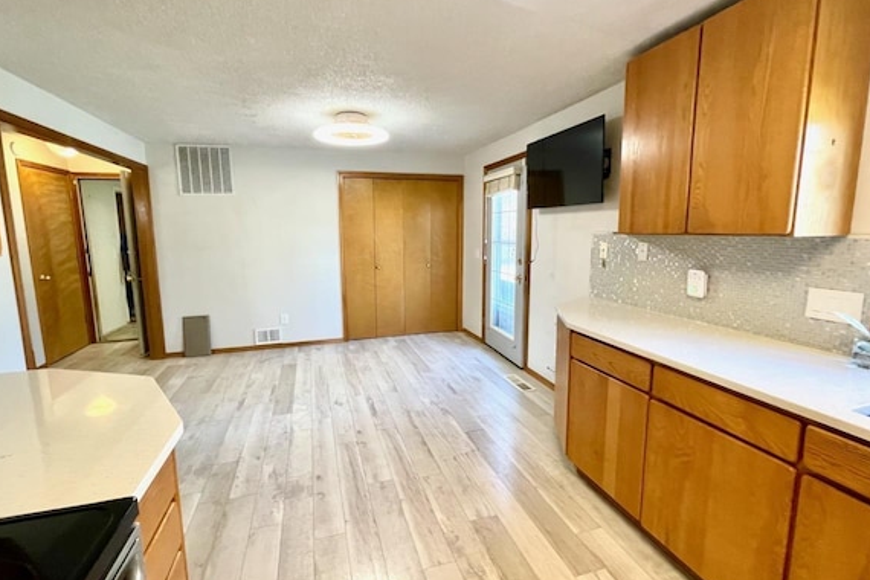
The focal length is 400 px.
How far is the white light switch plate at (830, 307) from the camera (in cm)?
152.6
